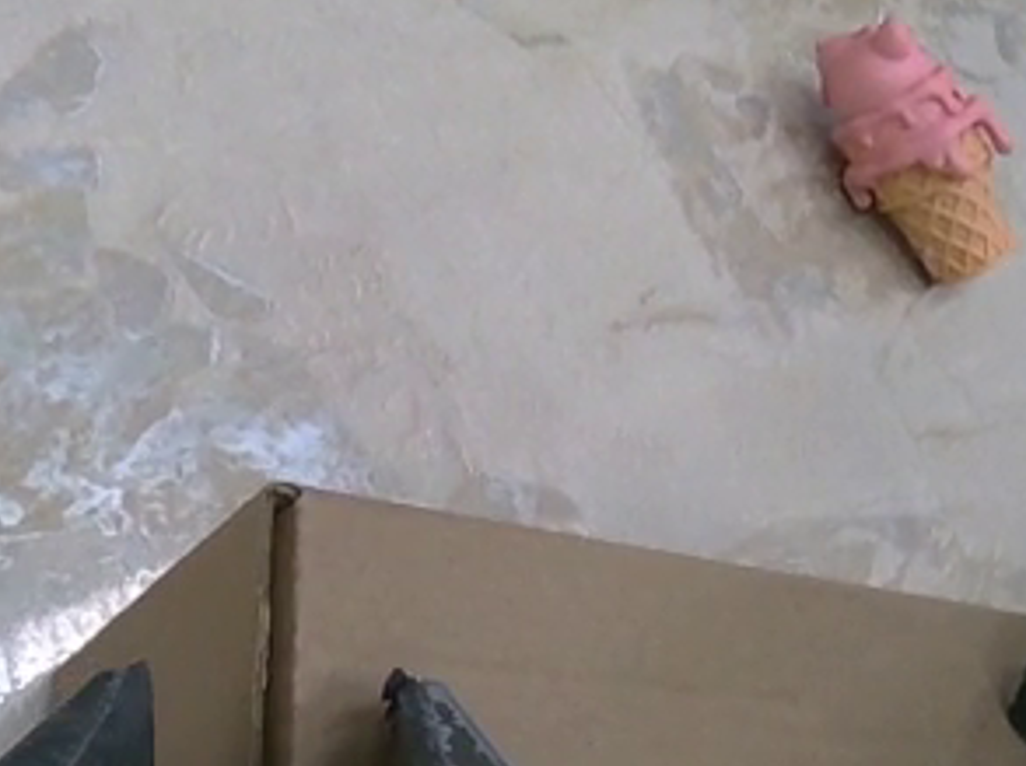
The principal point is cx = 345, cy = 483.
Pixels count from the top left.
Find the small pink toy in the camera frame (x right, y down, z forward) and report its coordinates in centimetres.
(14.9, -9.0, 35.2)
